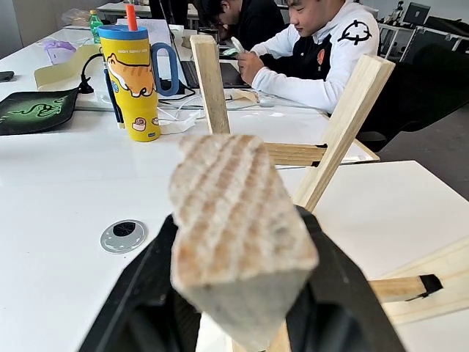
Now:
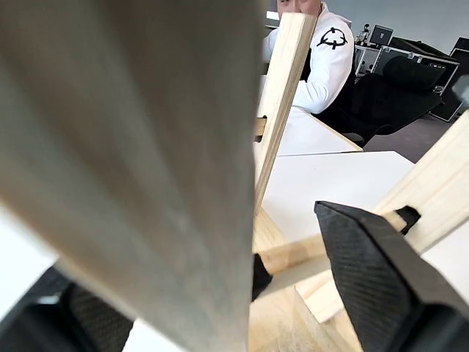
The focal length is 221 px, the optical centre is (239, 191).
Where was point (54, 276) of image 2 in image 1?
on the gripper
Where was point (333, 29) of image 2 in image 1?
[356, 22]
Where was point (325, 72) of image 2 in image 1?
[345, 70]
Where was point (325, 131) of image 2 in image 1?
hidden
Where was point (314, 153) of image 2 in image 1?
hidden
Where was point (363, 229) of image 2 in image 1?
on the gripper
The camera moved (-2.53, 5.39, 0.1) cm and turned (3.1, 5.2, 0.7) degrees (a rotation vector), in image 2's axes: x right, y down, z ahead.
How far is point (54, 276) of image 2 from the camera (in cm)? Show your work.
Same point in image 1: it moves with the camera, so can't triangulate
Depth by eye ≈ 5.0 cm
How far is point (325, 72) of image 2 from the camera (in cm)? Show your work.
Same point in image 1: (345, 70)
Lens distortion: small
With the camera's turn undone = (345, 70) rotated by (-3.1, -5.2, -0.7) degrees = (318, 88)
Shift in y = 88 - 72 = 16 px
Pixels from centre = 88 - 191 = -103 px
Depth = (focal length * move down - pixels from centre * move ahead) / shift = (221 * 5.39 - (-103) * 0.1) / 16 = (1191.19 - (-10.3)) / 16 = 1201.49 / 16 = 75.1 cm
